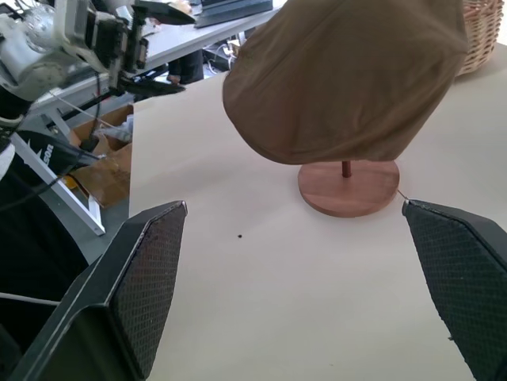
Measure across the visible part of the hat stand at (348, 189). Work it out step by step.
Real size ≈ 12.9 cm
Opposite edges: (299, 189), (397, 189)
Apparent size = 397 - 299 = 98 px
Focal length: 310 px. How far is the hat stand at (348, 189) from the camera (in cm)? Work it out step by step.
Distance from the camera = focal length · real size / apparent size = 310 · 12.9 / 98 = 40.8 cm
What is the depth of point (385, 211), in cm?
40.0
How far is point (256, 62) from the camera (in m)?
0.318
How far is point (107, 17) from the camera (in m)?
0.359
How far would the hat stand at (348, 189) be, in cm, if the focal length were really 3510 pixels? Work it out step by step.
Distance from the camera = focal length · real size / apparent size = 3510 · 12.9 / 98 = 462.0 cm
